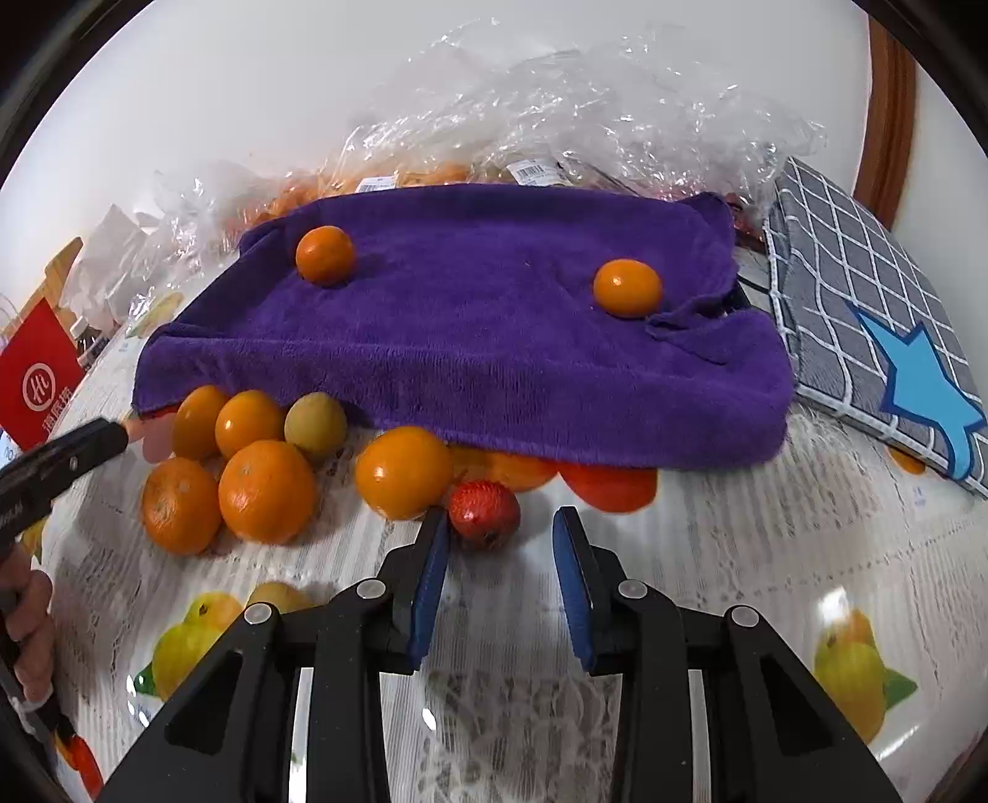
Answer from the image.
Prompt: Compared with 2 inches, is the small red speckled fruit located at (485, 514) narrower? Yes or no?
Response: yes

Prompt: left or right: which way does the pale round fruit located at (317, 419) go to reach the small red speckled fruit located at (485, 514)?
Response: right

